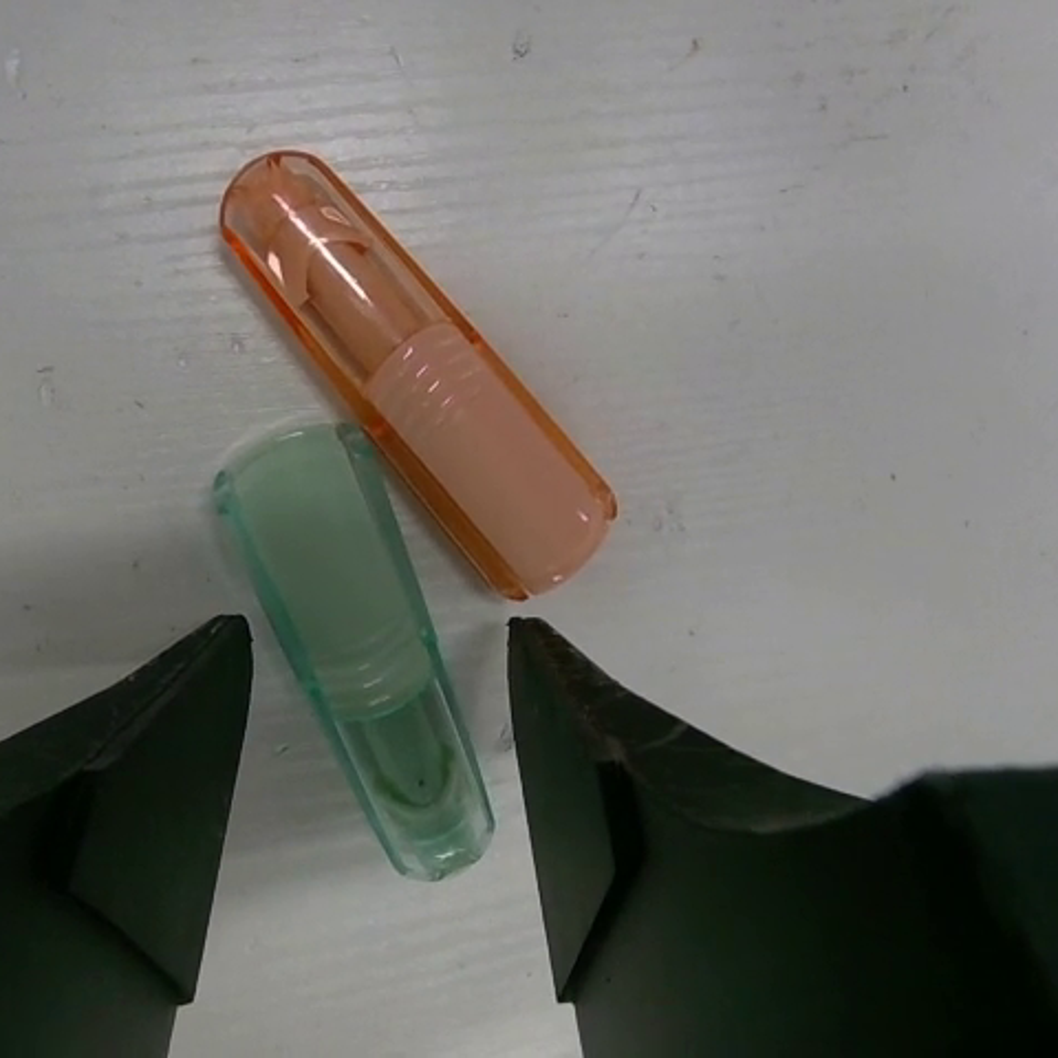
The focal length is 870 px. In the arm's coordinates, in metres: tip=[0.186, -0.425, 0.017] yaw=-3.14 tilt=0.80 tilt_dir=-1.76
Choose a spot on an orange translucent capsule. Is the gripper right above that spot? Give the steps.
Orange translucent capsule: pixel (523, 505)
Spot straight below the gripper: (371, 635)
Error right in the picture ≈ 0.024 m
Error up in the picture ≈ 0.022 m
Picture right, in the arm's axes = (cos(yaw), sin(yaw)) = (cos(-3.14), sin(-3.14)) = (-1.000, -0.002)
Picture up, in the arm's axes = (-sin(yaw), cos(yaw)) = (0.002, -1.000)
Move = error right * picture right + error up * picture up = 0.024 * (-1.000, -0.002) + 0.022 * (0.002, -1.000) = (-0.024, -0.022) m
Target = tip + move = (0.186, -0.425) + (-0.024, -0.022) = (0.162, -0.447) m
Length of the move = sqrt((-0.024)^2 + (-0.022)^2) = 0.033 m
Lined up (within 0.02 m)? 0.033 >= 0.02, so no
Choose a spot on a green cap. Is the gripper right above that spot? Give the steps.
Green cap: pixel (303, 501)
Spot straight below the gripper: (371, 635)
Error right in the picture ≈ -0.012 m
Error up in the picture ≈ 0.023 m
Picture right, in the arm's axes = (cos(yaw), sin(yaw)) = (cos(-3.14), sin(-3.14)) = (-1.000, -0.002)
Picture up, in the arm's axes = (-sin(yaw), cos(yaw)) = (0.002, -1.000)
Move = error right * picture right + error up * picture up = -0.012 * (-1.000, -0.002) + 0.023 * (0.002, -1.000) = (0.012, -0.023) m
Target = tip + move = (0.186, -0.425) + (0.012, -0.023) = (0.198, -0.448) m
Length of the move = sqrt(0.012^2 + (-0.023)^2) = 0.026 m
Lined up (within 0.02 m)? 0.026 >= 0.02, so no
